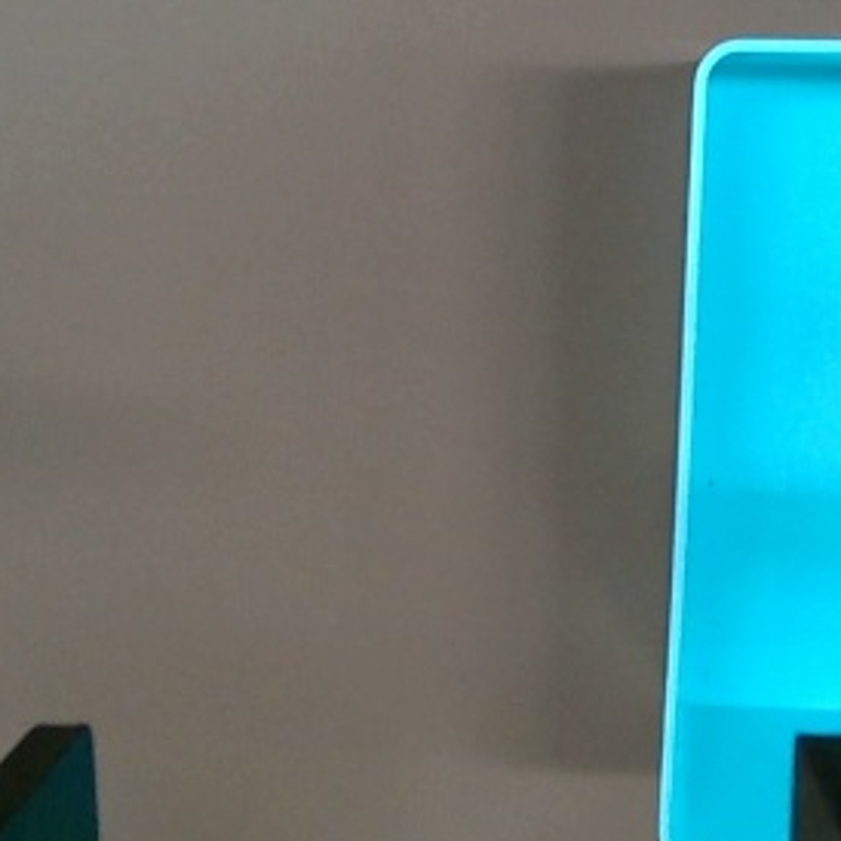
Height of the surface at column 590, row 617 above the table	0.000 m
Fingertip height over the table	0.366 m
